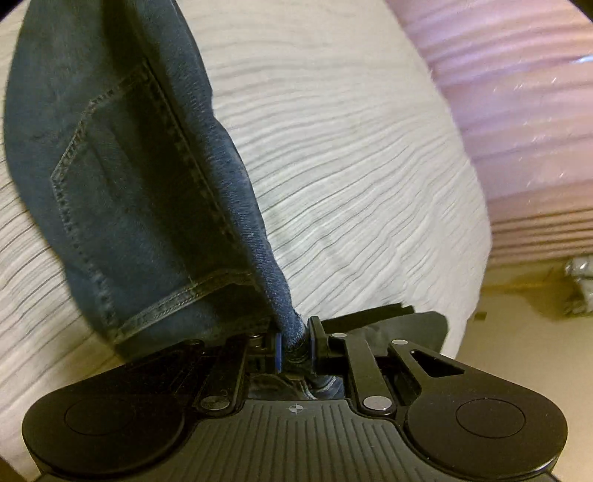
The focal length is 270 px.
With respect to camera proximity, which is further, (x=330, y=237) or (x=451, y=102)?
(x=451, y=102)

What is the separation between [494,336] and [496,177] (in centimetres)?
93.9

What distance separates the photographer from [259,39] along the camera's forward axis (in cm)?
34.6

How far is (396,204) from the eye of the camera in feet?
1.747

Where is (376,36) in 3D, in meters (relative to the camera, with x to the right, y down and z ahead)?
(0.271, -0.704, 0.618)

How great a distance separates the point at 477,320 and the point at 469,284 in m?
0.954

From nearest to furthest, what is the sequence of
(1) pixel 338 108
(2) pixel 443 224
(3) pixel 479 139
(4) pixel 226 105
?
1. (4) pixel 226 105
2. (1) pixel 338 108
3. (2) pixel 443 224
4. (3) pixel 479 139

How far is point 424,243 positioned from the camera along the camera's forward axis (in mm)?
594

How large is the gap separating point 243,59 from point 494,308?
1.885 metres

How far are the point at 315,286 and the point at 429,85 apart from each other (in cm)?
98.2

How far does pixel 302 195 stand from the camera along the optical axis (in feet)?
1.225

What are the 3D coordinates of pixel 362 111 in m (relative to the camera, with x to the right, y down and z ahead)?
(0.149, -0.305, 0.496)

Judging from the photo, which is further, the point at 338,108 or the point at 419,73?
the point at 419,73

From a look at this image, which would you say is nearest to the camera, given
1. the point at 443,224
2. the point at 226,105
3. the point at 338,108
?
the point at 226,105

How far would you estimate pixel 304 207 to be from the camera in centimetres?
37.4

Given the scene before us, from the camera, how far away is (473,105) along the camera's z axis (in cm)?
104.9

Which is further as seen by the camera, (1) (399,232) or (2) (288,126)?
(1) (399,232)

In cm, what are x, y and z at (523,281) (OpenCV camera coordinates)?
(148.0, 15.4, 125.8)

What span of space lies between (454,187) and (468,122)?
0.743 m

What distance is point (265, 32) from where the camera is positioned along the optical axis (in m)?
0.354

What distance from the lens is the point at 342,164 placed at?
1.430 feet

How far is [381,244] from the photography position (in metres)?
0.484

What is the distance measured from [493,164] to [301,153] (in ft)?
4.527
